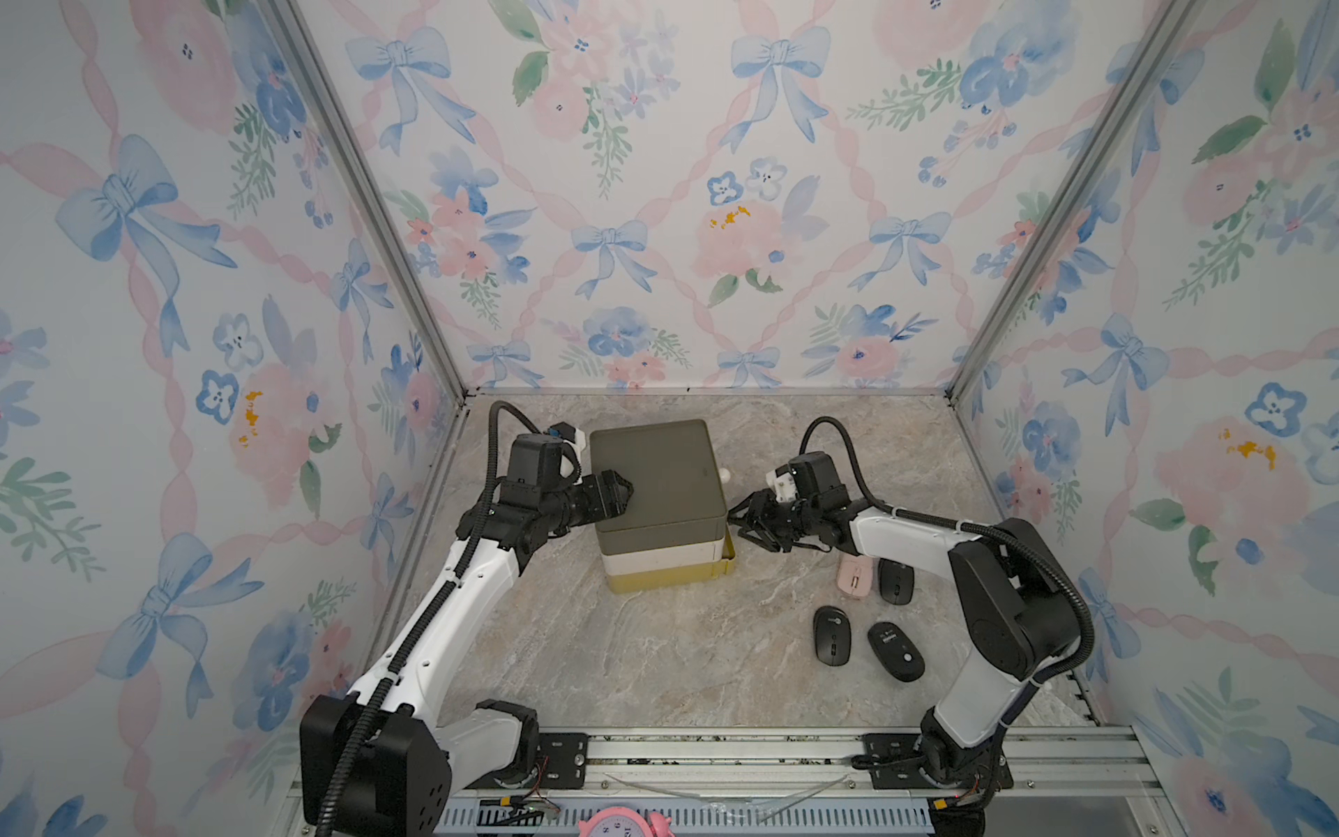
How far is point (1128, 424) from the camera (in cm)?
79.7
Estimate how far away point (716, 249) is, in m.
0.999
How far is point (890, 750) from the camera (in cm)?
76.4
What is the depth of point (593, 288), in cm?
106.9
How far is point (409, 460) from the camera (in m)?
1.072
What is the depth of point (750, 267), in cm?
103.2
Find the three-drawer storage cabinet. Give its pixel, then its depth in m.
(673, 527), 0.773 m
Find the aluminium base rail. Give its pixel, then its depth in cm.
(1070, 763), 77.6 cm
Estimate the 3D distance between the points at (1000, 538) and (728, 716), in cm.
49.8
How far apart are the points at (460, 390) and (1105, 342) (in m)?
1.280
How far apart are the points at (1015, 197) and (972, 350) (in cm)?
33.9
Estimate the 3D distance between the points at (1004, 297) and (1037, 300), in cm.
6.1
